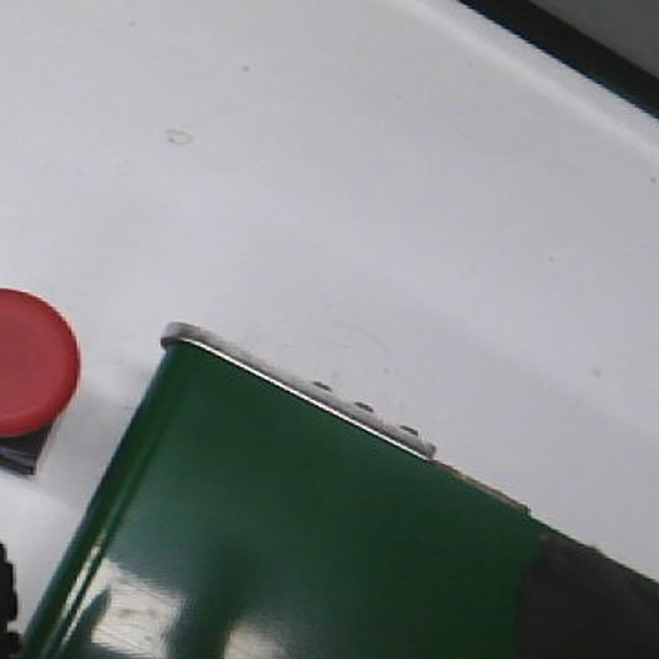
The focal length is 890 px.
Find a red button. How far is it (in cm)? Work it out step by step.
Position in the image: (0, 355)
Opposite edges: (0, 289), (0, 437)
Apparent span = 437 − 289 = 148 px
Actual span ≈ 3.8 cm
Depth = focal length × actual span ÷ apparent span = 890 × 3.8 ÷ 148 = 22.9 cm
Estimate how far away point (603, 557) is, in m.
0.106
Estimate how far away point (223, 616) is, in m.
0.230
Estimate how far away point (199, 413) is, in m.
0.239
